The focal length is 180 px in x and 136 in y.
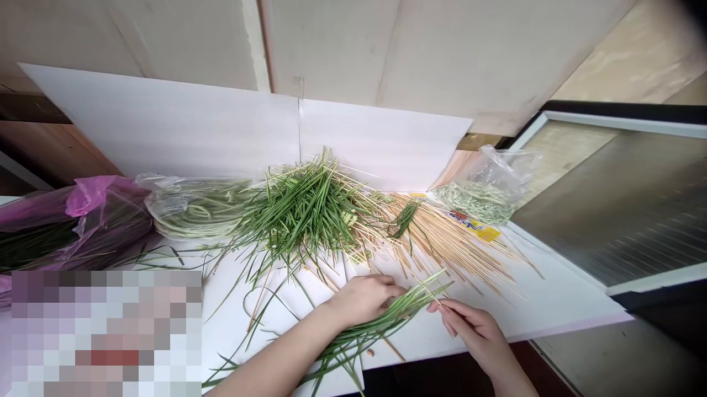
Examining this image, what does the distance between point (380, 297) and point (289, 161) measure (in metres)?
0.514

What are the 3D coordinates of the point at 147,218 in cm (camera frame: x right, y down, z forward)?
(-43.5, 4.9, 38.5)

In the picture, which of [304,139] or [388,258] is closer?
[388,258]

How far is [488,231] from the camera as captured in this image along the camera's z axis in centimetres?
54.2

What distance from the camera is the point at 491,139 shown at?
2.225 feet

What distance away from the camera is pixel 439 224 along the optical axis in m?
0.547

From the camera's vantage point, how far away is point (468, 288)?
37.6cm

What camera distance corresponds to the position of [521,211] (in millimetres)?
618

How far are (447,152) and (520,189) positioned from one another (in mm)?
257

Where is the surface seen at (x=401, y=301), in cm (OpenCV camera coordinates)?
(8.2, 19.8, 26.2)

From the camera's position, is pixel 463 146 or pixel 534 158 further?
pixel 463 146

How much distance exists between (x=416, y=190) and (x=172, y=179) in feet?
2.504

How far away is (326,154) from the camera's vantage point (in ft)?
1.773

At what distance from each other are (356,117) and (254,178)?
377mm

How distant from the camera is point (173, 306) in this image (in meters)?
0.382

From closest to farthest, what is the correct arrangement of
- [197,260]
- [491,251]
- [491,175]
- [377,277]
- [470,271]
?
[377,277] → [197,260] → [470,271] → [491,251] → [491,175]

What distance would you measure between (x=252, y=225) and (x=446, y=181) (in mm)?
741

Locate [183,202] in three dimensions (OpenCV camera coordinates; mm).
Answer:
(-373, 4, 402)

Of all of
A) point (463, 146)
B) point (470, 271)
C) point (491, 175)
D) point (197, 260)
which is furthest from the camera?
point (463, 146)

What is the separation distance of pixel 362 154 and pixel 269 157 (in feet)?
0.956

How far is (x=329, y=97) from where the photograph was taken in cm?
45.7

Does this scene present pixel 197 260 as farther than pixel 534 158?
No

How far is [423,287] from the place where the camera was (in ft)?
0.846
